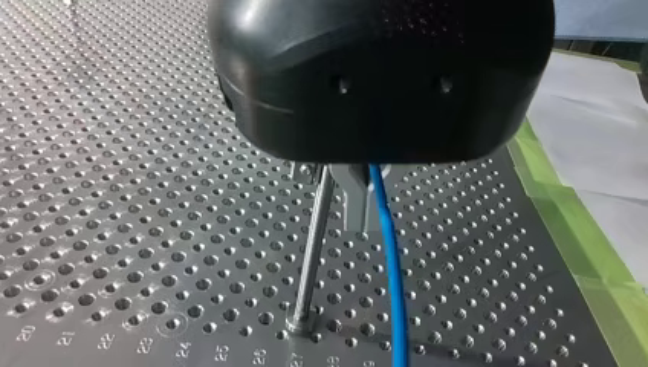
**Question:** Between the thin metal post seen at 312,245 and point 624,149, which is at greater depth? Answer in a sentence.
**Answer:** When the thin metal post seen at 312,245 and point 624,149 are compared by camera distance, the farther is point 624,149.

